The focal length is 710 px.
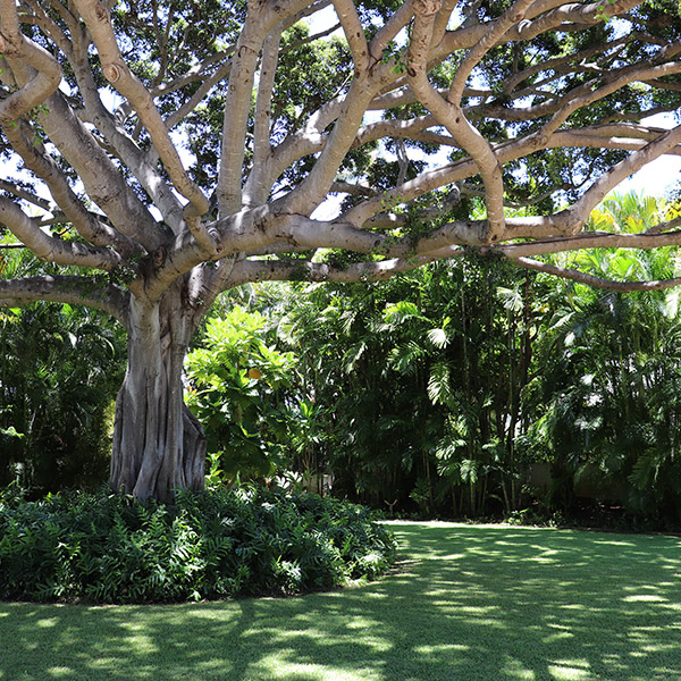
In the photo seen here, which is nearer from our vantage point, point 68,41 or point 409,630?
point 409,630

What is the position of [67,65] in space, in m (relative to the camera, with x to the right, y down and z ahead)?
(-3.95, -3.99, 10.30)

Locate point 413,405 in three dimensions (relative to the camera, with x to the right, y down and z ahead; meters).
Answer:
(1.38, 1.23, 13.39)

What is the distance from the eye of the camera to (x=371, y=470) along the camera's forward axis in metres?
13.1

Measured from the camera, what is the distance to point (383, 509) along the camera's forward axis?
13.6 metres

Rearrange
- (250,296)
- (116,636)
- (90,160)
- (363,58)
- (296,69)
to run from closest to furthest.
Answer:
(116,636) → (363,58) → (90,160) → (296,69) → (250,296)

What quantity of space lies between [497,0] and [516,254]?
3.82 meters

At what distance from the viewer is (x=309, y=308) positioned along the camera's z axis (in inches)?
564

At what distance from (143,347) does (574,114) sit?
19.5 feet

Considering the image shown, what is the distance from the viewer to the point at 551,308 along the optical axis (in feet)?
40.2

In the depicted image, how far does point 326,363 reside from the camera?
14273 mm

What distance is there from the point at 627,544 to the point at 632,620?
182 inches

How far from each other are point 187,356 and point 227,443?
1249 millimetres

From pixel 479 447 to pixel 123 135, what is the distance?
773 centimetres

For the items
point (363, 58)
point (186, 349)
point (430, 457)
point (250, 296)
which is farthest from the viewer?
point (250, 296)

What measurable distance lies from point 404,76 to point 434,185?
1075mm

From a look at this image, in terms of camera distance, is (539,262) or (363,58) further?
(539,262)

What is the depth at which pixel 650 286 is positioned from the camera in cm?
722

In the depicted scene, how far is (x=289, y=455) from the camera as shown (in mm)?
14789

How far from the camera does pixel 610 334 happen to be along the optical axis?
35.8 feet

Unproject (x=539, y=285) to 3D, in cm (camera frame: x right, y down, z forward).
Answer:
(346, -96, 1234)

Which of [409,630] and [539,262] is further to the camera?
[539,262]

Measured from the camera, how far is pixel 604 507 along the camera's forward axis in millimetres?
11820
